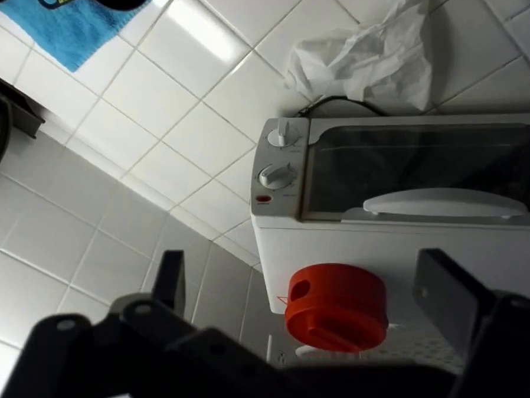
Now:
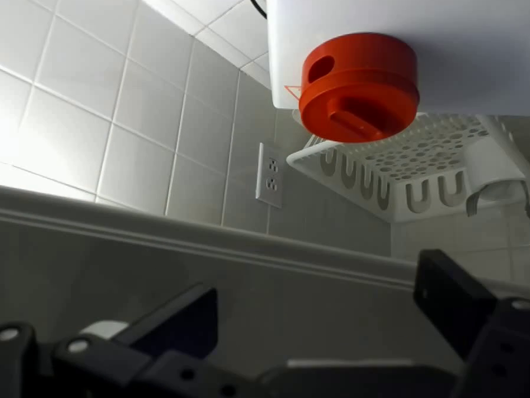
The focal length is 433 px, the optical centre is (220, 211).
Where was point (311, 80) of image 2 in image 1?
[293, 298]
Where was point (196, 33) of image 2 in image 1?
[214, 239]
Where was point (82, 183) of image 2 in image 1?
hidden
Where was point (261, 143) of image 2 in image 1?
[270, 335]
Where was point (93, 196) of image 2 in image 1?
hidden
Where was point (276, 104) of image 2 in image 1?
[272, 309]
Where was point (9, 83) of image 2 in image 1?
[49, 285]
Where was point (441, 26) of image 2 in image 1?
[397, 263]
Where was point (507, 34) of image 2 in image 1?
hidden
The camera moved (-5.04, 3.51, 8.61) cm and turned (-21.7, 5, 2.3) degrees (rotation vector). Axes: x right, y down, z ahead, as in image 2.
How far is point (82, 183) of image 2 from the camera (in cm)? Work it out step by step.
Match in image 1: hidden, so can't triangulate
Depth ~ 56.6 cm
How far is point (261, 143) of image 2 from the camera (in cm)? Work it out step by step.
Match in image 1: (270, 335)
Lens distortion: small
Corrected for the turn = (270, 335) rotated by (21.7, -5, -2.3) degrees = (232, 166)
Disparity in x = 232 - 261 = -29 px
Pixels from centre = 232 - 220 = 12 px
Depth = (focal length * move right - pixels from centre * move ahead) / disparity = (433 * (-5.04) - 12 * 8.61) / (-29) = (-2182.32 - 103.32) / (-29) = -2285.64 / (-29) = 78.8 cm
